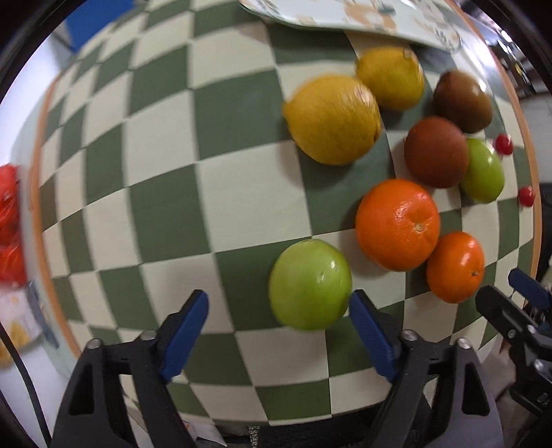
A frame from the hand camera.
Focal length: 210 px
On a centred gripper, which side is a bumper pad against the brownish fruit at (435, 146) least needed, left or right?
[A] left
[B] right
[A]

Would pushing the brownish fruit at (435, 146) toward the green apple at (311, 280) send it rightward in this image?
[A] no
[B] yes
[A]

If you swept your eyes up from the bottom edge of the picture, which of the brownish fruit at (435, 146) or the green apple would you come to first?
[A] the green apple
[B] the brownish fruit
[A]

